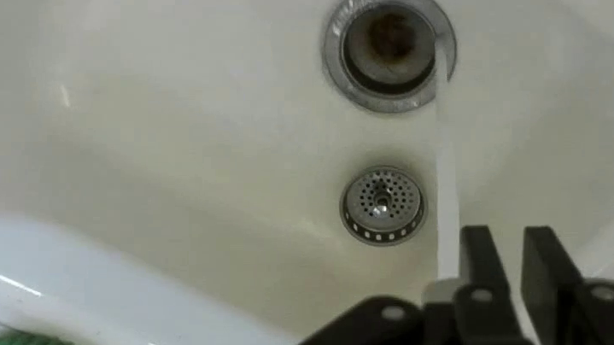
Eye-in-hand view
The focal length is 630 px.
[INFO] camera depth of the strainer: 60.5 centimeters
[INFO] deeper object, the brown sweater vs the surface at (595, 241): Not found
